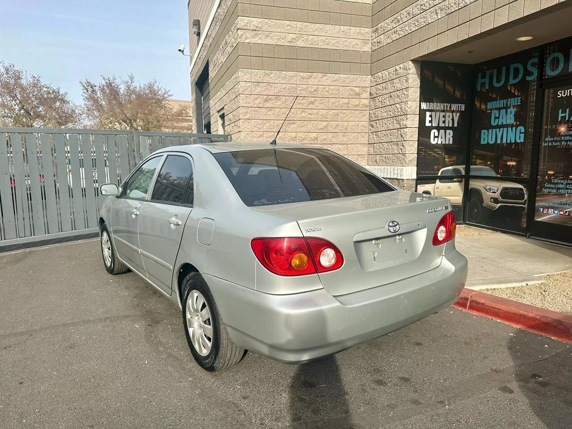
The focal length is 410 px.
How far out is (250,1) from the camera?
26.8 ft

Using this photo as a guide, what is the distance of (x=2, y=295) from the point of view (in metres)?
4.93

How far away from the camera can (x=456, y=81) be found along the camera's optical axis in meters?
7.93

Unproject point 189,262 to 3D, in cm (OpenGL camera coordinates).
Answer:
(-72, -36, -305)

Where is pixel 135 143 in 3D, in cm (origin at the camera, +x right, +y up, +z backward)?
(-310, 146, -848)

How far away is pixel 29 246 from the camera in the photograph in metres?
7.86

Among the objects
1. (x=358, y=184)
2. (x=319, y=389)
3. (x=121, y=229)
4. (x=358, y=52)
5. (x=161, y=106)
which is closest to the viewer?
(x=319, y=389)

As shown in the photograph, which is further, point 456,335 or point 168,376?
point 456,335

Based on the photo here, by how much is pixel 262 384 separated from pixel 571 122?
6.09 meters

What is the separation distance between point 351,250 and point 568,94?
222 inches

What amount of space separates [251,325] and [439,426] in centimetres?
125

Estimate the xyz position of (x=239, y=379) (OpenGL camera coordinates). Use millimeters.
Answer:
(-334, -1189, -2967)

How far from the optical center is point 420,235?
2.90m

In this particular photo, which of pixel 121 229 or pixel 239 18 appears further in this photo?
pixel 239 18

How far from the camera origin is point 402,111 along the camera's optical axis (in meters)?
7.90

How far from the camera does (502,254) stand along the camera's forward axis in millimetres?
5969

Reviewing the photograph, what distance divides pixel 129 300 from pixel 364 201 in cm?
304

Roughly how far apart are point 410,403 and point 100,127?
36570 mm

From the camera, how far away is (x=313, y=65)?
871 cm

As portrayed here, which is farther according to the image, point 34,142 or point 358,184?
point 34,142

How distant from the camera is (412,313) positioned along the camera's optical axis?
2.77 metres

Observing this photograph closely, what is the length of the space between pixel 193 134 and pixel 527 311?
7.27m

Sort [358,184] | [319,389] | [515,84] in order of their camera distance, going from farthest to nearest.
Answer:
[515,84] → [358,184] → [319,389]
